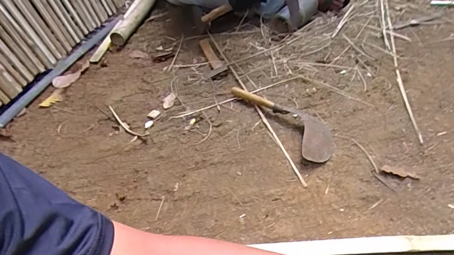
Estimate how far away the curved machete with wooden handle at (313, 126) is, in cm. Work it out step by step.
Edges: (237, 87), (322, 163)
Real span ≈ 32.8 cm
Span in the image = √((322 - 237)² + (163 - 87)²) = 114 px
Focal length ≈ 340 px
Depth = focal length × real span / span in the image = 340 × 32.8 / 114 = 97.8 cm
